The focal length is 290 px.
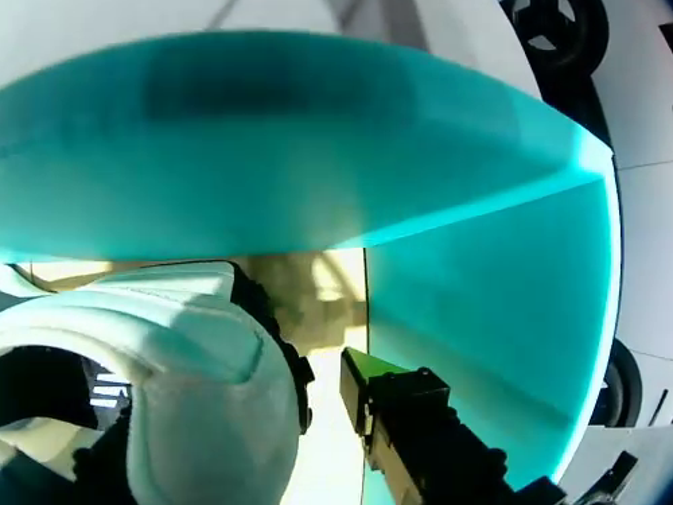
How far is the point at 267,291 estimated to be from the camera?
0.149m

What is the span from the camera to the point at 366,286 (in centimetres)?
16.8

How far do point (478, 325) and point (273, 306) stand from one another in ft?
0.348

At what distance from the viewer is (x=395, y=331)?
13.8 centimetres

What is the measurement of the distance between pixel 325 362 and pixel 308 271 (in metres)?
0.056

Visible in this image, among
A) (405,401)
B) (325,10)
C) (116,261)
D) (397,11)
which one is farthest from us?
(397,11)

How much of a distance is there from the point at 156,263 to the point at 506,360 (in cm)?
15.8

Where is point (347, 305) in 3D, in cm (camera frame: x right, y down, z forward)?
(0.7, 3.0, 16.4)

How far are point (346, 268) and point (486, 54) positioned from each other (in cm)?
27.1

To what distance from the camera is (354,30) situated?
0.549ft

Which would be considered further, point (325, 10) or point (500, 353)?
point (325, 10)

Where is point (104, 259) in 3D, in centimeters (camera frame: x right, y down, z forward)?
(-12.0, 0.4, 11.2)

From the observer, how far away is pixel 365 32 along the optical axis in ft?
0.558

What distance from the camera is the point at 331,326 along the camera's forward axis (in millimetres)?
162

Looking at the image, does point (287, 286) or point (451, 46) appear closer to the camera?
point (287, 286)

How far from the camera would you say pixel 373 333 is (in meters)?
0.162

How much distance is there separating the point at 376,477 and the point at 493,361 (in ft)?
0.479

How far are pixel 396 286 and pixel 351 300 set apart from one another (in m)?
0.037

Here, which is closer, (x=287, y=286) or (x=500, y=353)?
(x=500, y=353)

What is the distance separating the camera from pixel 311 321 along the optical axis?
158 mm

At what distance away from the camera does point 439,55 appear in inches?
7.56

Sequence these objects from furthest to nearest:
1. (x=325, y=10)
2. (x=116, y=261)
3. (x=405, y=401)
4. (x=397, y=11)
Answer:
(x=397, y=11), (x=325, y=10), (x=116, y=261), (x=405, y=401)

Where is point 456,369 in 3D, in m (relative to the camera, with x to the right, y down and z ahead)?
(0.046, 0.043, 0.092)
